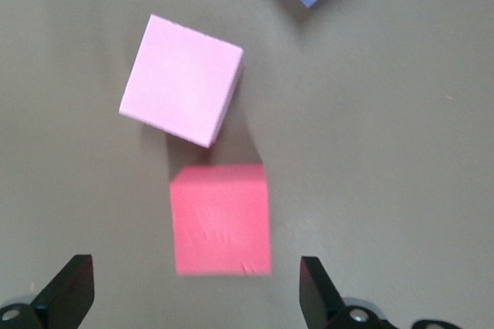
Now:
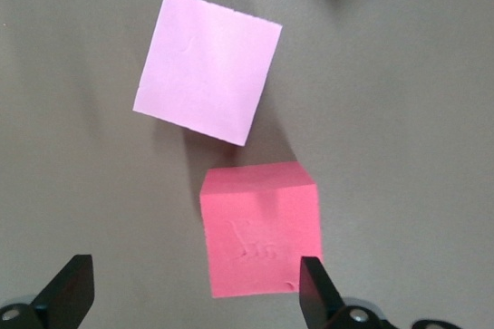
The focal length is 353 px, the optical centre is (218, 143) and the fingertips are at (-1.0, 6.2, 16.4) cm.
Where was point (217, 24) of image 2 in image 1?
[191, 45]
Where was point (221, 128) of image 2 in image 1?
[189, 130]
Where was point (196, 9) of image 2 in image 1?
[174, 32]
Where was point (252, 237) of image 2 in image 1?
[212, 224]
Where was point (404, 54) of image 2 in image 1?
[359, 76]
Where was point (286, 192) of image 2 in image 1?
[241, 187]
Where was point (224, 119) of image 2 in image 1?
[192, 122]
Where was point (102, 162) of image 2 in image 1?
[96, 156]
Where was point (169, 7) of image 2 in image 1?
[152, 29]
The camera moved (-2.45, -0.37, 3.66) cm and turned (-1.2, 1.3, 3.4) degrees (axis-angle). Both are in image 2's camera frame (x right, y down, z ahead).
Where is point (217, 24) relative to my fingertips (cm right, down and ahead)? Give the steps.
In image 1: (191, 45)
Lens distortion: small
Corrected for the turn = (191, 45) rotated by (1.2, -1.3, -3.4) degrees = (177, 39)
Disparity in x = 177 - 217 = -40 px
Pixels from centre = 177 - 218 = -41 px
Depth = (focal length * move right - pixels from centre * move ahead) / disparity = (353 * (-2.45) - (-41) * 3.66) / (-40) = (-864.85 - (-150.06)) / (-40) = -714.79 / (-40) = 17.9 cm
Right of the camera = (x - centre x) * depth / focal length = (217 - 218) * 17.9 / 353 = -0.1 cm
Down from the camera = (y - centre y) * depth / focal length = (24 - 143) * 17.9 / 353 = -6.0 cm
Offset = (right, down, depth) - fingertips = (-0.1, -6.0, 17.9) - (-1.0, 6.2, 16.4) = (0.9, -12.2, 1.5) cm
If I closed now, would that point be between the fingertips? no
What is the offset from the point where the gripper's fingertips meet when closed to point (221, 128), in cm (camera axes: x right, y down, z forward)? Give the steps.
In image 1: (189, 130)
Lens distortion: small
Corrected for the turn = (189, 130) rotated by (1.2, -1.3, -3.4) degrees = (180, 125)
Disparity in x = 180 - 221 = -41 px
Pixels from centre = 180 - 218 = -38 px
Depth = (focal length * move right - pixels from centre * move ahead) / disparity = (353 * (-2.45) - (-38) * 3.66) / (-41) = (-864.85 - (-139.08)) / (-41) = -725.77 / (-41) = 17.7 cm
Right of the camera = (x - centre x) * depth / focal length = (221 - 218) * 17.7 / 353 = 0.2 cm
Down from the camera = (y - centre y) * depth / focal length = (128 - 143) * 17.7 / 353 = -0.8 cm
Offset = (right, down, depth) - fingertips = (0.2, -0.8, 17.7) - (-1.0, 6.2, 16.4) = (1.2, -7.0, 1.3) cm
If I closed now, would that point be between the fingertips? no
